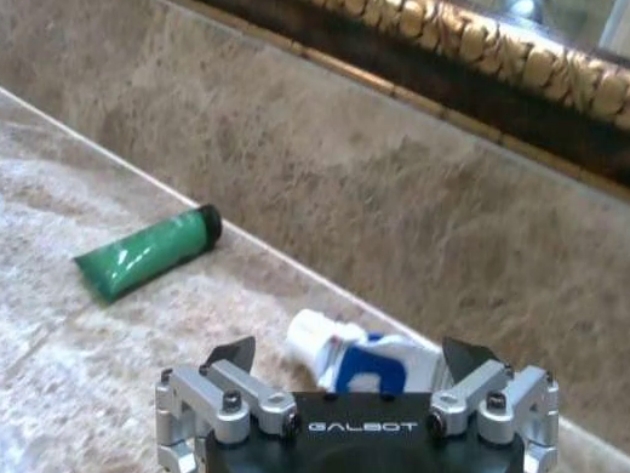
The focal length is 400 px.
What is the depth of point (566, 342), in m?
0.270
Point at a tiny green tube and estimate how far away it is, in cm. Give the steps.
Position in the image: (116, 267)
Edge pixels: (89, 281), (221, 224)
Size in pixels = √((221 - 89)² + (281 - 224)²) = 144 px
Actual size ≈ 9.7 cm
Distance = focal length × actual size / size in pixels = 400 × 9.7 / 144 = 26.9 cm
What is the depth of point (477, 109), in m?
0.259
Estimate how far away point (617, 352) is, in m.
0.260
